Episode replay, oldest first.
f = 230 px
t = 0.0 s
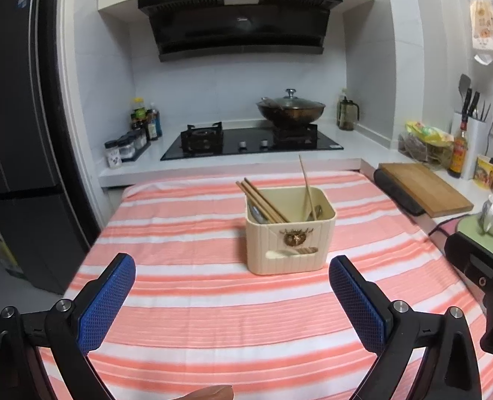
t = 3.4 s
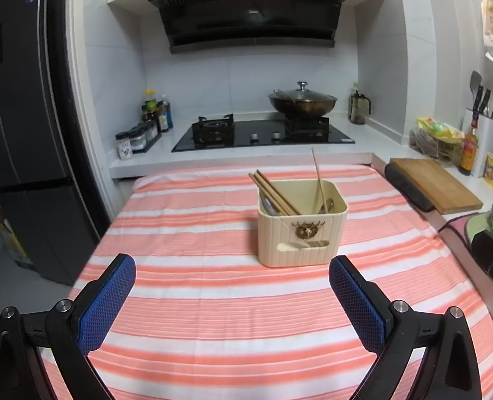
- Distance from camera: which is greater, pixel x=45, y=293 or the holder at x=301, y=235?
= pixel x=45, y=293
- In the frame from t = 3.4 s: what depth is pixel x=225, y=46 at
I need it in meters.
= 1.021
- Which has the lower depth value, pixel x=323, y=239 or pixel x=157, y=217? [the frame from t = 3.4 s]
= pixel x=323, y=239
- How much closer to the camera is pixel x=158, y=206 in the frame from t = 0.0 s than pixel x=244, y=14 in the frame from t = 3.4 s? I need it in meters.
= 0.163
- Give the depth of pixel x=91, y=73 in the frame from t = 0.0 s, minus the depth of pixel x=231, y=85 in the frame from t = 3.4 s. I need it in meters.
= -0.510
